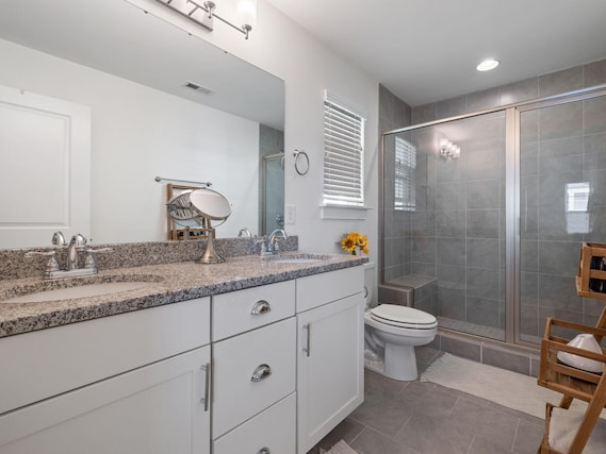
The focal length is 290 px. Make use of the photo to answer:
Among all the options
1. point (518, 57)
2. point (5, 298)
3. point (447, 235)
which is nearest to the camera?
point (5, 298)

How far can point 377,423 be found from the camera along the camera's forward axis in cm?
154

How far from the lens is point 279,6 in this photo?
176 centimetres

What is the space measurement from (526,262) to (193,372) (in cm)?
268

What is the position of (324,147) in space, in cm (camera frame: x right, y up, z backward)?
(16, 58, -210)

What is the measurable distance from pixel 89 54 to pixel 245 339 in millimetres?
1203

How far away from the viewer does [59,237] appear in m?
1.03

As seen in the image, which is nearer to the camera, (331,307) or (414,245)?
(331,307)

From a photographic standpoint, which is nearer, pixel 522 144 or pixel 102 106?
pixel 102 106

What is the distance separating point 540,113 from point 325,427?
2.85m

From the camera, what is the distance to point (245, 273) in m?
1.05

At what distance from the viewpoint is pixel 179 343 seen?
80 cm

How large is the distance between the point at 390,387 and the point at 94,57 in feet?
7.54

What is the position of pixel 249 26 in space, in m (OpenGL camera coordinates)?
(-0.27, 1.03, -1.49)

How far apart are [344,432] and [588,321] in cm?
220

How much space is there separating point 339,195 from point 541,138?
1826mm

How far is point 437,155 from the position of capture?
9.60 feet

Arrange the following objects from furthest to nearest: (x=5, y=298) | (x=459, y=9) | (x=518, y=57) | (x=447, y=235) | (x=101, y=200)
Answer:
(x=447, y=235)
(x=518, y=57)
(x=459, y=9)
(x=101, y=200)
(x=5, y=298)

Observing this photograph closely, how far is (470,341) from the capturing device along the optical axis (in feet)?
7.37

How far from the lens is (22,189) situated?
986 mm

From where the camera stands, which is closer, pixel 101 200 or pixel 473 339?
pixel 101 200

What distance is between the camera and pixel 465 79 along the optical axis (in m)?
2.58

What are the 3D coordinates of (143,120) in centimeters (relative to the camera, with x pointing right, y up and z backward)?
(-68, 45, -126)
